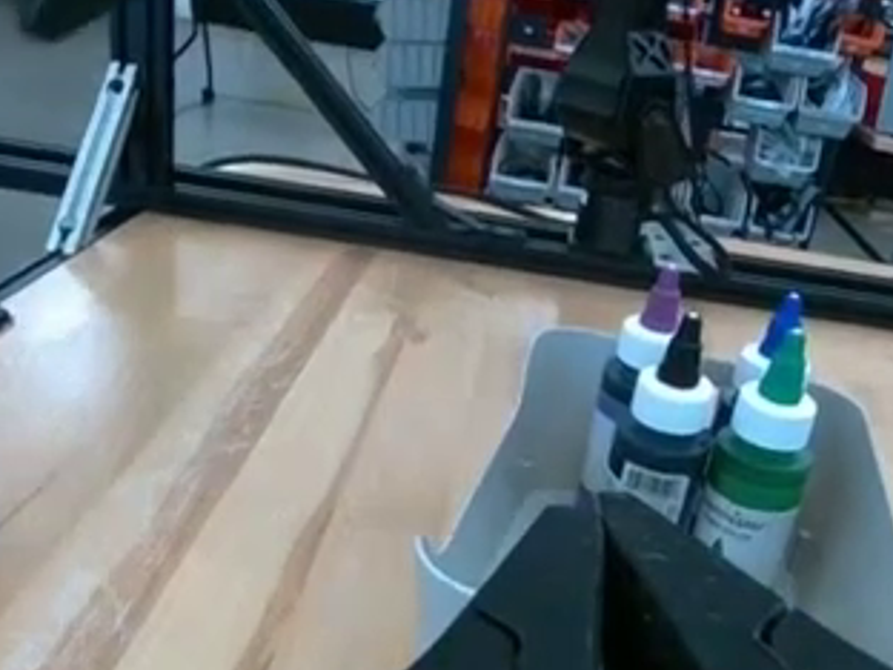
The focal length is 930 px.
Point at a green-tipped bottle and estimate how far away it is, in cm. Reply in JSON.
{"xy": [759, 473], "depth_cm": 32.0}
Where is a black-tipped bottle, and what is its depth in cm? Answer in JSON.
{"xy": [662, 439], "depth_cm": 32.5}
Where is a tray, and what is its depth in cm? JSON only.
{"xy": [854, 588], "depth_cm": 32.5}
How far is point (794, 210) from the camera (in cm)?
227.3
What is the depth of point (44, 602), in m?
0.321
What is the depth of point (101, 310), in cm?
54.0
